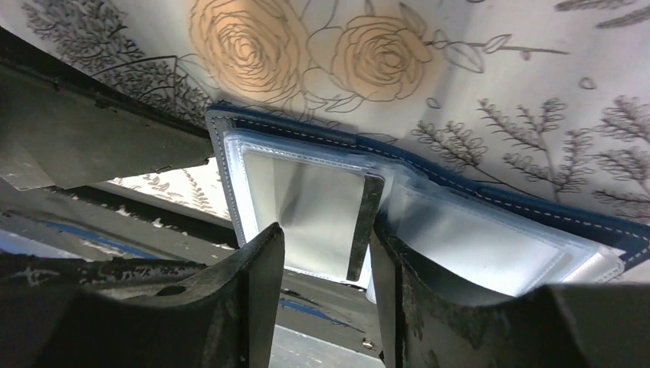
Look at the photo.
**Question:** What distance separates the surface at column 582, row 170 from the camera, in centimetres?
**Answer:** 10.1 cm.

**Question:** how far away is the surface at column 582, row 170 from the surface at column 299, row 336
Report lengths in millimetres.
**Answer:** 278 mm.

